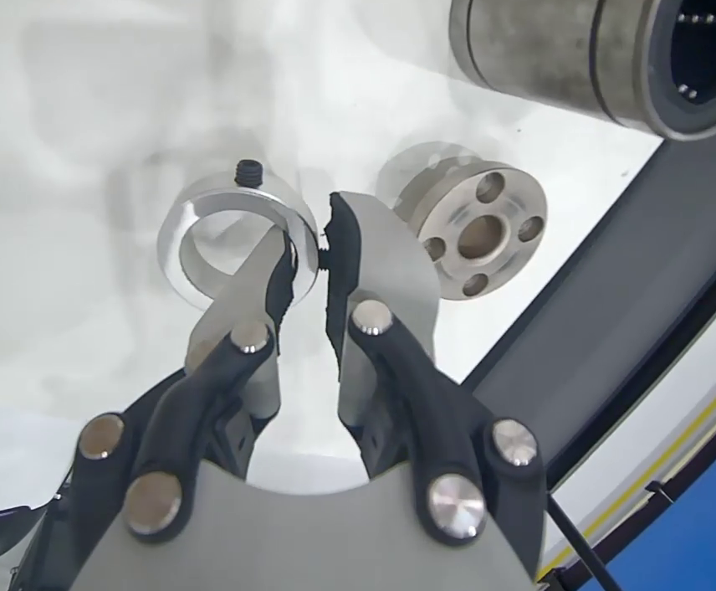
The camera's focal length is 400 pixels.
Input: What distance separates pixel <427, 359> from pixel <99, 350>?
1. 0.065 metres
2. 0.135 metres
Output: 2. 0.135 metres
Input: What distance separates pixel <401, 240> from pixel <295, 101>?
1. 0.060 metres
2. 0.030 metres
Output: 1. 0.060 metres
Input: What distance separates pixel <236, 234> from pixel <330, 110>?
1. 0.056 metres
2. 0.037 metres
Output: 1. 0.056 metres
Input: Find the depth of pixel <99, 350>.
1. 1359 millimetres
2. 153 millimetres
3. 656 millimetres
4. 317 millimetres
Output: 2. 153 millimetres
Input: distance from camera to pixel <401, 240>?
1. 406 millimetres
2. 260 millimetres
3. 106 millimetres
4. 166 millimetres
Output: 3. 106 millimetres
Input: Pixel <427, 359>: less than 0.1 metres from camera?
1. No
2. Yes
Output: 2. Yes
